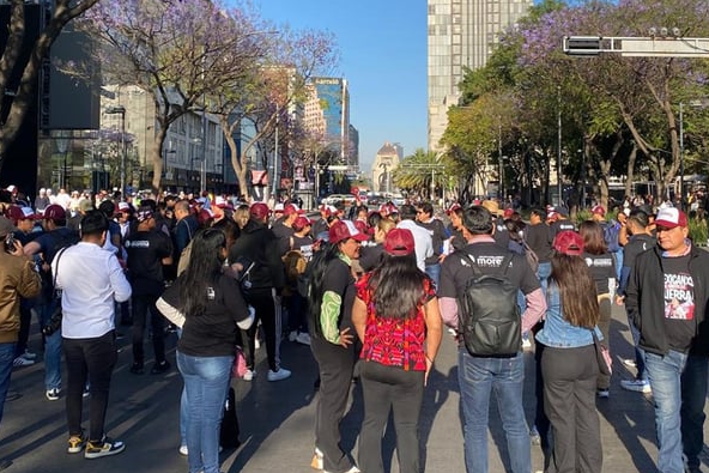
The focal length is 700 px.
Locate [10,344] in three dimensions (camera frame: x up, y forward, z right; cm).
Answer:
(-79, 529, -253)

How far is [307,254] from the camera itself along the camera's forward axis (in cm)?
935

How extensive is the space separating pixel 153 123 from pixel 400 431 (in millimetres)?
56658

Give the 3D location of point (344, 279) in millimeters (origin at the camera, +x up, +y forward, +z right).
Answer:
(-317, 5199, -73)

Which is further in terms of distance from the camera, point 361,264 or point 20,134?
point 20,134

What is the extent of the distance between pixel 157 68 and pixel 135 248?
55.8ft

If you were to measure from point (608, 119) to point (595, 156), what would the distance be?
12839 mm

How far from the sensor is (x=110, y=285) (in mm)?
5477

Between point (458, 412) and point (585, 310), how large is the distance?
92.6 inches

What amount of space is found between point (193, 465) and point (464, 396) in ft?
6.16

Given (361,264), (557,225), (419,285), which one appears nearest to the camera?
(419,285)

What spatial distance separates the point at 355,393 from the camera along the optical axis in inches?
285

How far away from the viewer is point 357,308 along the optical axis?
466 centimetres

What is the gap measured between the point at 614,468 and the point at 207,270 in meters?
3.27

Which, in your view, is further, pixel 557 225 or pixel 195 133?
pixel 195 133

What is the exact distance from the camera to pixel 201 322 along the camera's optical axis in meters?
4.65

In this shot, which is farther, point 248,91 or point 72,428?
point 248,91

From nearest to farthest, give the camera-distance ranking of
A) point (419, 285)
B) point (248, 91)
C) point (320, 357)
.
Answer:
point (419, 285) → point (320, 357) → point (248, 91)

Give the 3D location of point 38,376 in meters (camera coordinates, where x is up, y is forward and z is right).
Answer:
(-1.57, 8.09, -3.55)

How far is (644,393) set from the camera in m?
7.03

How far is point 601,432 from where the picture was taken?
5961 millimetres

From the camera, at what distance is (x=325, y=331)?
5.05 metres

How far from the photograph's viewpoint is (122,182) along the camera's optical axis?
36496 millimetres
